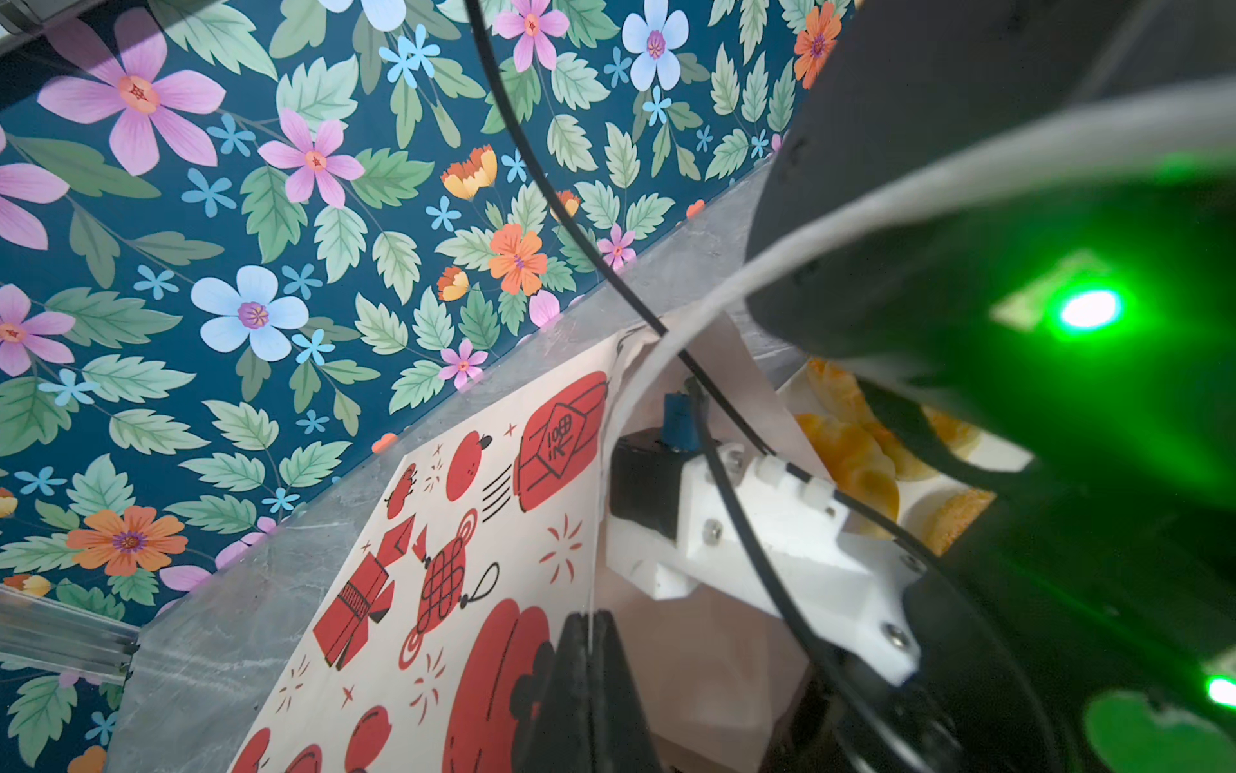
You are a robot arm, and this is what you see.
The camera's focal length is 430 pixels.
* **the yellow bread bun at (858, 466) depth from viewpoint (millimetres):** 249
